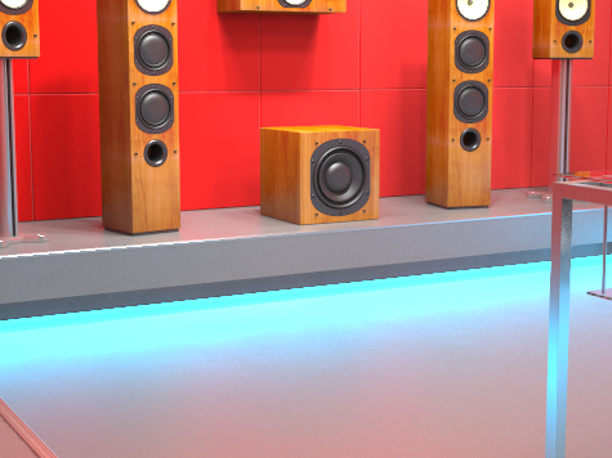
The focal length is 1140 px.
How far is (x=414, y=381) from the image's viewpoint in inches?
124

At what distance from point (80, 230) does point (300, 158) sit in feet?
2.86

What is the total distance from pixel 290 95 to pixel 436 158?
693 millimetres

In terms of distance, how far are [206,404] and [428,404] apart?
0.57 meters

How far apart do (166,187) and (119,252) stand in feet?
1.36

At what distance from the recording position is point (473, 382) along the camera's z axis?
315cm

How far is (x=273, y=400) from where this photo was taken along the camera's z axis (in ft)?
9.79

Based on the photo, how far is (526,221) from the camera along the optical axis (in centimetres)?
471

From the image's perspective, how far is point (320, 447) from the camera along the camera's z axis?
8.62 feet

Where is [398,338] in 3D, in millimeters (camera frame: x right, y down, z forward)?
(296, 351, 3641)

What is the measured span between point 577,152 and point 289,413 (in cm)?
339

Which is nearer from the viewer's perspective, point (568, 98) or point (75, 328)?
point (75, 328)

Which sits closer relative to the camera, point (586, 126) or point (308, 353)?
point (308, 353)

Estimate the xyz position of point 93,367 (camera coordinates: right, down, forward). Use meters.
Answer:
(-0.61, 0.40, 3.32)

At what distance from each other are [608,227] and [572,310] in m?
1.00

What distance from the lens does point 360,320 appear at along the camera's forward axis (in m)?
3.90

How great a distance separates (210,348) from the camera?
3535 millimetres

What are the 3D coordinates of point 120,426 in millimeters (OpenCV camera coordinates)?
(-449, 479, 2780)

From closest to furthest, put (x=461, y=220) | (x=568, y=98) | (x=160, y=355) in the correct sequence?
(x=160, y=355)
(x=461, y=220)
(x=568, y=98)

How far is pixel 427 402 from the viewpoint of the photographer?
297 cm

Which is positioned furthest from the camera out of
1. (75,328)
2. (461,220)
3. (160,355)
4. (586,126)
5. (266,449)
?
(586,126)

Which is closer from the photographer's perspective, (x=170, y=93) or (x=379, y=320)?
(x=379, y=320)

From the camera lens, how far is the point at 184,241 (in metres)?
4.00
